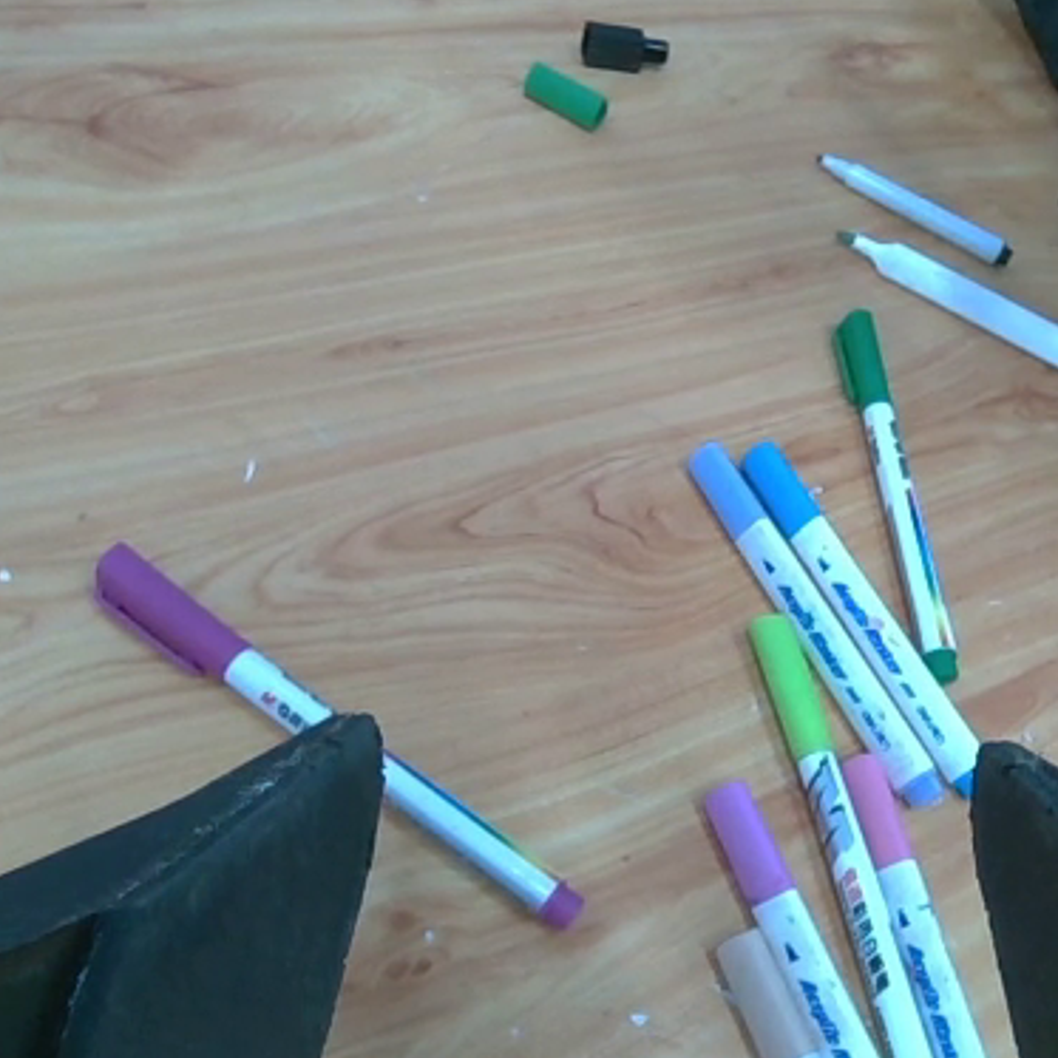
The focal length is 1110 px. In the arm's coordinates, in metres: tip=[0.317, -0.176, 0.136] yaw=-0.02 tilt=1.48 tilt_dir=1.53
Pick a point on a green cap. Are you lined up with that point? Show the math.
Green cap: pixel (770, 633)
Where the gripper would land, going straight down: (536, 999)
Error right in the image ≈ 0.053 m
Error up in the image ≈ 0.100 m
Image right, in the arm's axes = (cos(yaw), sin(yaw)) = (cos(-0.02), sin(-0.02)) = (1.000, -0.020)
Image up, in the arm's axes = (-sin(yaw), cos(yaw)) = (0.020, 1.000)
Move = error right × image right + error up × image up = 0.053 × (1.000, -0.020) + 0.100 × (0.020, 1.000) = (0.055, 0.099) m
Goal = tip + move = (0.317, -0.176) + (0.055, 0.099) = (0.372, -0.077) m
Distance to move = √(0.055² + 0.099²) = 0.113 m
Lined up (within 0.02 m)? 0.113 ≥ 0.02, so no
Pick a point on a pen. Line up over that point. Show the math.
Pen: pixel (860, 353)
Where the gripper would land, going straight down: (536, 999)
Error right in the image ≈ 0.087 m
Error up in the image ≈ 0.217 m
Image right, in the arm's axes = (cos(yaw), sin(yaw)) = (cos(-0.02), sin(-0.02)) = (1.000, -0.020)
Image up, in the arm's axes = (-sin(yaw), cos(yaw)) = (0.020, 1.000)
Move = error right × image right + error up × image up = 0.087 × (1.000, -0.020) + 0.217 × (0.020, 1.000) = (0.091, 0.215) m
Goal = tip + move = (0.317, -0.176) + (0.091, 0.215) = (0.408, 0.039) m
Distance to move = √(0.091² + 0.215²) = 0.233 m
Lined up already (within 0.02 m)? 0.233 ≥ 0.02, so no
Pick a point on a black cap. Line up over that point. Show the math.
Black cap: pixel (608, 46)
Where the gripper would land, going straight down: (536, 999)
Error right in the image ≈ -0.010 m (measured in the arm's xy plane; from this camera angle, the point appears right of the landing spot)
Error up in the image ≈ 0.352 m
Image right, in the arm's axes = (cos(yaw), sin(yaw)) = (cos(-0.02), sin(-0.02)) = (1.000, -0.020)
Image up, in the arm's axes = (-sin(yaw), cos(yaw)) = (0.020, 1.000)
Move = error right × image right + error up × image up = -0.010 × (1.000, -0.020) + 0.352 × (0.020, 1.000) = (-0.003, 0.352) m
Goal = tip + move = (0.317, -0.176) + (-0.003, 0.352) = (0.314, 0.176) m
Distance to move = √((-0.003)² + 0.352²) = 0.352 m
Lined up already (within 0.02 m)? 0.352 ≥ 0.02, so no
